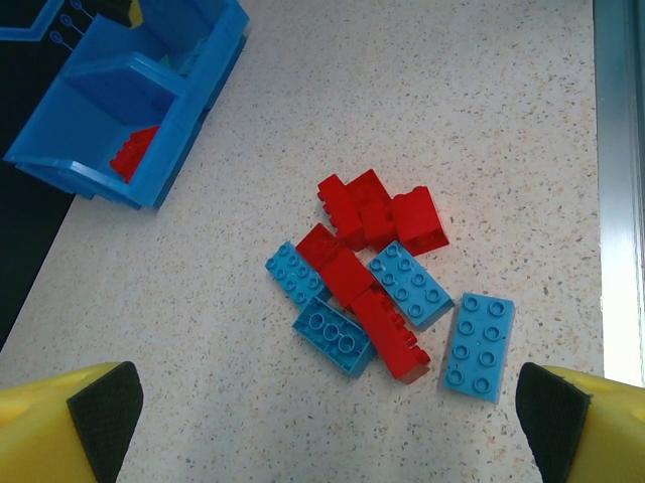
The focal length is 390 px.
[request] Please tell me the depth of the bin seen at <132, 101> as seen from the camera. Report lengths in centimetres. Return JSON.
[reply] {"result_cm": 54.6}
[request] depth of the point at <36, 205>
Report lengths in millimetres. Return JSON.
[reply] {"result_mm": 595}
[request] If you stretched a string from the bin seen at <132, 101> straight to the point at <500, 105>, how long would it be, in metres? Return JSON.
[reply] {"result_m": 0.477}
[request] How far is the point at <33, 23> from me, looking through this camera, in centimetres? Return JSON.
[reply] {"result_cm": 59.0}
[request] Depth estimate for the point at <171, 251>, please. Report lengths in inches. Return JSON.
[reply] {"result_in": 18.1}
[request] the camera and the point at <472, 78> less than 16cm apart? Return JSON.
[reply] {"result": false}
